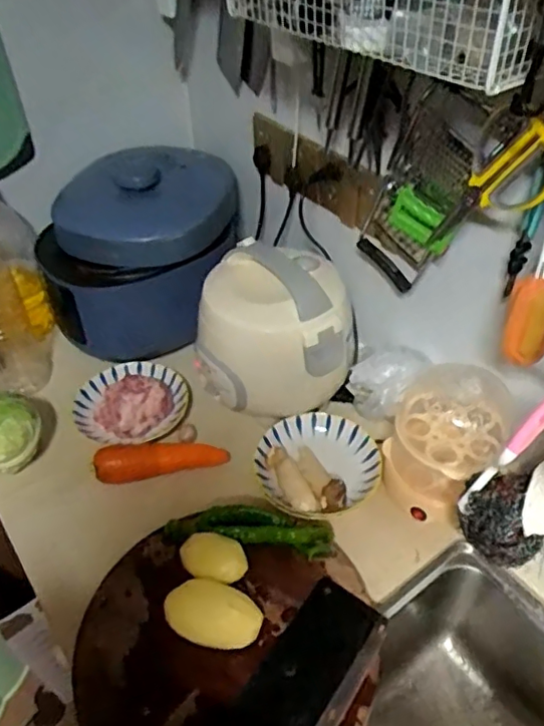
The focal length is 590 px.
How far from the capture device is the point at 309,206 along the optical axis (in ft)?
2.885

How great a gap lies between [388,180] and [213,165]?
351 millimetres

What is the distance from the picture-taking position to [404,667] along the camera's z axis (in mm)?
826

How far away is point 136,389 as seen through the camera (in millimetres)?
882

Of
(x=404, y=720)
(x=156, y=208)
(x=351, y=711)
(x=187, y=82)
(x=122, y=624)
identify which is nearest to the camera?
(x=351, y=711)

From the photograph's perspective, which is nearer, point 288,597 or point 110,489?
point 288,597

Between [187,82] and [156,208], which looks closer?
[156,208]

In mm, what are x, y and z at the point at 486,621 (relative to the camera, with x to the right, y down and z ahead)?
(307, 370, 845)

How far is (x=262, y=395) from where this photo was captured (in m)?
0.860

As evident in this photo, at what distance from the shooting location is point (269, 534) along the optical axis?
71.2cm

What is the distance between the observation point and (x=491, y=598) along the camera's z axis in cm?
84.7

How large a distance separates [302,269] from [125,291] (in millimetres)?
269

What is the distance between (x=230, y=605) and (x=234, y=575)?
0.040m

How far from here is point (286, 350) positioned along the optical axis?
2.628ft

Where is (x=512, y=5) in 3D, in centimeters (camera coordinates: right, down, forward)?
(16.8, -25.0, 41.5)

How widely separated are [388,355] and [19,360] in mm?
612

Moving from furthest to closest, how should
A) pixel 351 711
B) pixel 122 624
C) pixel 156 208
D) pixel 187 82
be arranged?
pixel 187 82 > pixel 156 208 > pixel 122 624 > pixel 351 711

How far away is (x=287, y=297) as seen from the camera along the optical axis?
81.2cm

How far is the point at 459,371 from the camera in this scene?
71.0 cm

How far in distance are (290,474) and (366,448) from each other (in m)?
0.132

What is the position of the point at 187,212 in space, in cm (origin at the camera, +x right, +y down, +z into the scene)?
(-13.2, -23.5, 92.5)

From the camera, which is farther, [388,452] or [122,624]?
[388,452]

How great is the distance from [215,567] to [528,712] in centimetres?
48.9
